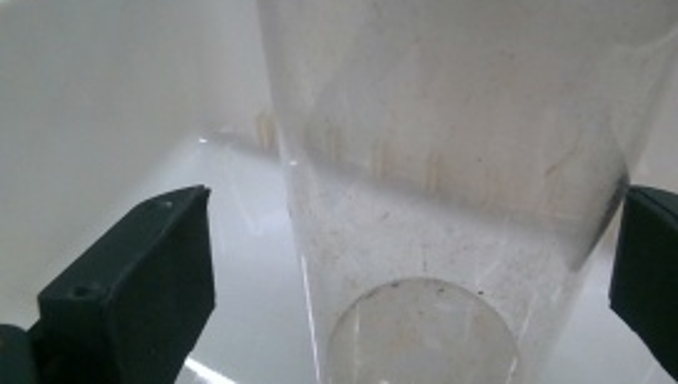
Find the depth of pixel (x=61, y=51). 17.7cm.
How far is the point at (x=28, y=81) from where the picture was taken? 17.0cm.
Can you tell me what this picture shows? A see-through, slightly dirty object with a round shape near the bottom of the view sits between two black gripper fingers, against a glossy white surface.
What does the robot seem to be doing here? Apparently reaching to grasp a clear object
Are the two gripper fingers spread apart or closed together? Spread apart
